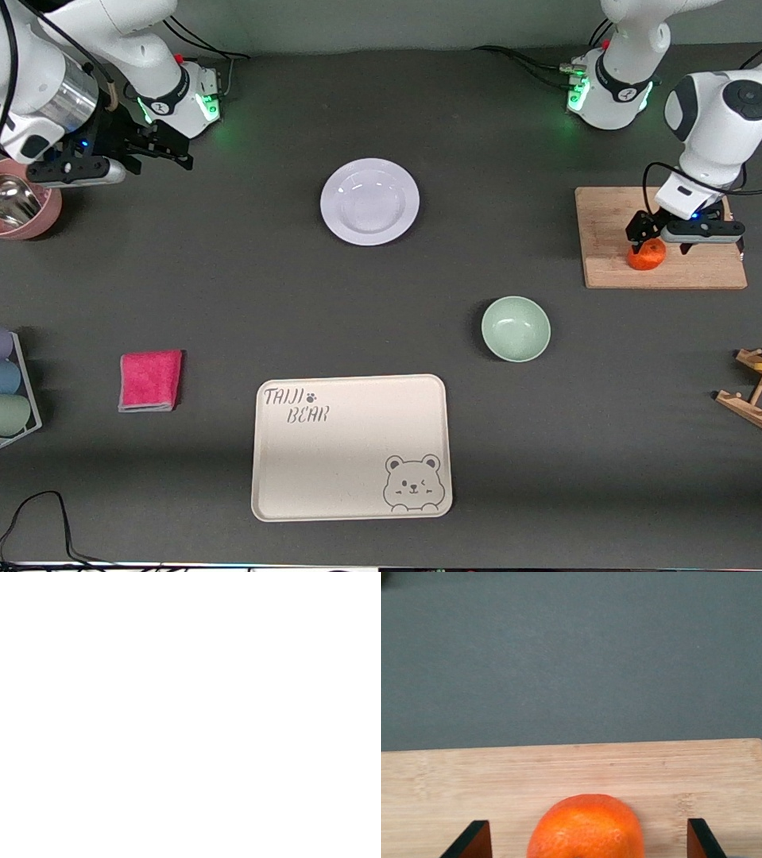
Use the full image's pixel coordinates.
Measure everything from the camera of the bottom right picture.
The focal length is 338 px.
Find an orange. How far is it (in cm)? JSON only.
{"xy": [586, 854], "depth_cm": 17.2}
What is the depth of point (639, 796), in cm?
23.1
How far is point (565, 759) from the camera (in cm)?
23.6
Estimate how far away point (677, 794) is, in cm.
23.0
